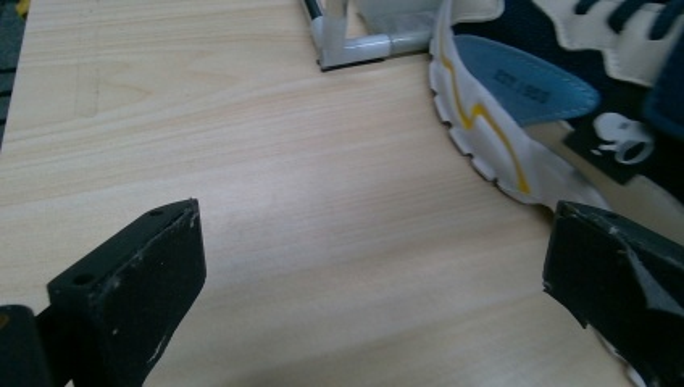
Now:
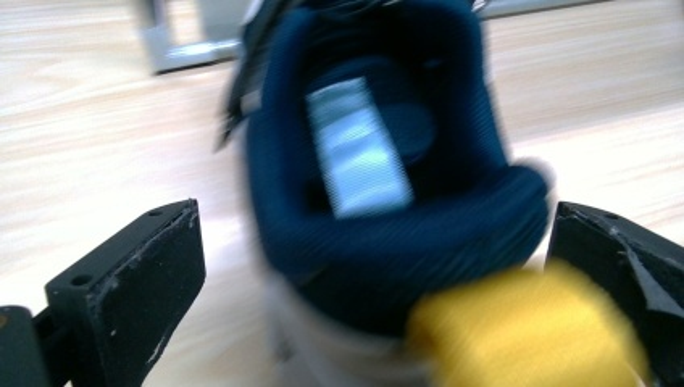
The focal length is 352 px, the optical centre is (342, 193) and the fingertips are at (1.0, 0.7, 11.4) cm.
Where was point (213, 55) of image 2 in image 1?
[387, 50]
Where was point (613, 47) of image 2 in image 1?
out of view
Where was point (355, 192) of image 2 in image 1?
out of view
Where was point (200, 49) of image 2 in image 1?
[376, 42]
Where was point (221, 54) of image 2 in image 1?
[395, 49]
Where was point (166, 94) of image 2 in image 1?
[340, 94]
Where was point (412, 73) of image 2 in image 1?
out of view
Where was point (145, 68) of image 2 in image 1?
[309, 64]
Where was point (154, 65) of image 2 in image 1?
[324, 61]
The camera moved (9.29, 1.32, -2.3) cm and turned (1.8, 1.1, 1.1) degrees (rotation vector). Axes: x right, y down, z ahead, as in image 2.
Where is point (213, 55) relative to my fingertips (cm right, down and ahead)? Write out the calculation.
Match in image 1: (387, 50)
Lens distortion: small
Corrected for the turn = (387, 50) rotated by (-1.8, -1.1, -1.1) degrees = (377, 62)
Parallax in x = 377 - 213 = 164 px
Pixels from centre = 377 - 342 = 35 px
Depth = (focal length × move right - pixels from centre × move ahead) / parallax = (352 × 9.29 - 35 × (-2.3)) / 164 = (3270.08 - (-80.5)) / 164 = 3350.58 / 164 = 20.4 cm
Right of the camera = (x - centre x) × depth / focal length = (213 - 342) × 20.4 / 352 = -7.5 cm
Down from the camera = (y - centre y) × depth / focal length = (55 - 193) × 20.4 / 352 = -8.0 cm
Offset = (right, down, depth) - fingertips = (-7.5, -8.0, 20.4) - (1.0, 0.7, 11.4) = (-8.5, -8.7, 9.0) cm
Between the fingers? no
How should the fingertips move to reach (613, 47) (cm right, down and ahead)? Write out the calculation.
Match in image 1: out of view, so can't triangulate
Depth ≈ 24.4 cm
Right of the camera ≈ 19.1 cm
Down from the camera ≈ -10.3 cm
Offset = (right, down, depth) - fingertips = (19.1, -10.3, 24.4) - (1.0, 0.7, 11.4) = (18.1, -11.0, 13.0) cm
Between the fingers? no
